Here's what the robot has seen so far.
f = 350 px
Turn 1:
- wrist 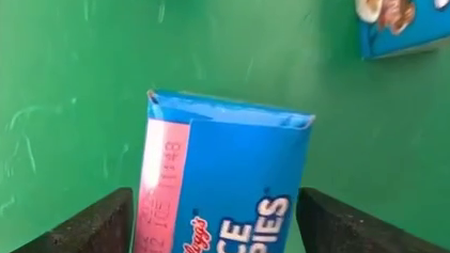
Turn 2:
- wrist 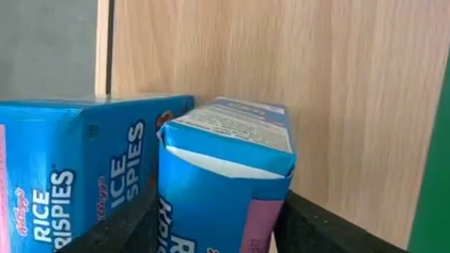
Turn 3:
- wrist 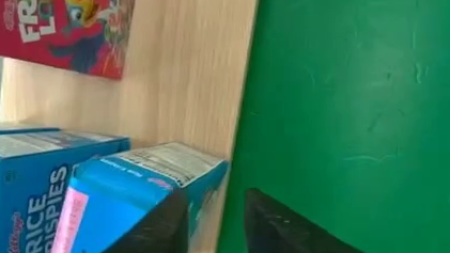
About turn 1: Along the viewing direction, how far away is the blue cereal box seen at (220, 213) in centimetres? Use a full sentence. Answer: In camera coordinates, the blue cereal box seen at (220, 213) has a depth of 8.7 centimetres.
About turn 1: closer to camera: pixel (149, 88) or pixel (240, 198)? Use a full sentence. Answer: From the camera's viewpoint, the closer of pixel (149, 88) and pixel (240, 198) is pixel (240, 198).
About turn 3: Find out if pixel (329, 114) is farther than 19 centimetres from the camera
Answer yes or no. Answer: Yes.
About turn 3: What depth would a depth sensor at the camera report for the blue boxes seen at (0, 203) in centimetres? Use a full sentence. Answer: The camera sees the blue boxes seen at (0, 203) at a depth of 13.0 centimetres.
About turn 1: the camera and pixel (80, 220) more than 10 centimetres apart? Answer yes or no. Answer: No.
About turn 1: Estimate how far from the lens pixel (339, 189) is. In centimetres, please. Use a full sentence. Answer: In camera coordinates, pixel (339, 189) has a depth of 21.0 centimetres.
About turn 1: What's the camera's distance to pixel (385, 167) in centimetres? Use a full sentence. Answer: Along the camera's viewing axis, pixel (385, 167) is 20.9 centimetres out.
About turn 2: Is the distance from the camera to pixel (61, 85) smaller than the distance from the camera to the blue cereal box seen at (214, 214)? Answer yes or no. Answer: No.
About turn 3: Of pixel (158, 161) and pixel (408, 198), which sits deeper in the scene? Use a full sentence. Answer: Of the pair pixel (158, 161) and pixel (408, 198), the one farther out is pixel (408, 198).
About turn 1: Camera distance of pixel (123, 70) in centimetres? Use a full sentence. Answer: The distance between the lens and pixel (123, 70) is 20.5 centimetres.
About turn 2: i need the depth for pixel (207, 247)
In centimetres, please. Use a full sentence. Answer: From the lens, pixel (207, 247) is about 9.3 centimetres away.
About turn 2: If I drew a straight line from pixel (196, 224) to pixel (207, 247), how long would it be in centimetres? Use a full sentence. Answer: A string stretched from pixel (196, 224) to pixel (207, 247) would measure 0.7 centimetres.
